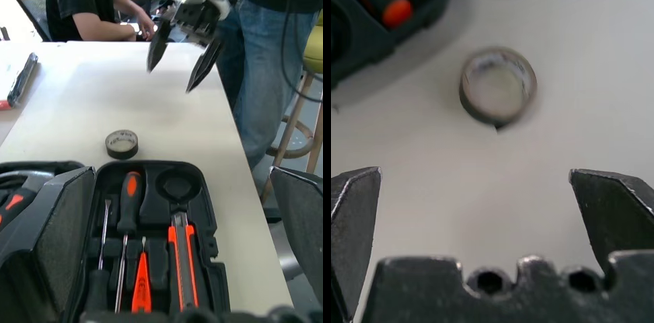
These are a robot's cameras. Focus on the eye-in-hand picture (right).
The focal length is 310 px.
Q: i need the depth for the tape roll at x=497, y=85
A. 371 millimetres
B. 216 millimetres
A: B
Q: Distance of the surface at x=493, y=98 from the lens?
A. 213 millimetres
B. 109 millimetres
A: A
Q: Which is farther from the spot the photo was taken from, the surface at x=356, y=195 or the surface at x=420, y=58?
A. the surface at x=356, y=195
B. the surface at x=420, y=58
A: B
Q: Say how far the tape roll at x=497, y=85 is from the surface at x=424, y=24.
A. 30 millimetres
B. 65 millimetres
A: B
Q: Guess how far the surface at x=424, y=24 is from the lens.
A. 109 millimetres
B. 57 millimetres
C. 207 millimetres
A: C
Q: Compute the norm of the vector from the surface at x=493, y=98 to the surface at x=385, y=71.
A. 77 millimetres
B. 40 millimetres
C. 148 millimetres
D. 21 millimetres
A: A
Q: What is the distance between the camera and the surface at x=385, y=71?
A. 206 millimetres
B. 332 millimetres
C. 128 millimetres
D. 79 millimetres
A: A
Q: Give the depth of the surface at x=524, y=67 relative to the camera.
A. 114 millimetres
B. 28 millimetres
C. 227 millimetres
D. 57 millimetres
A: C
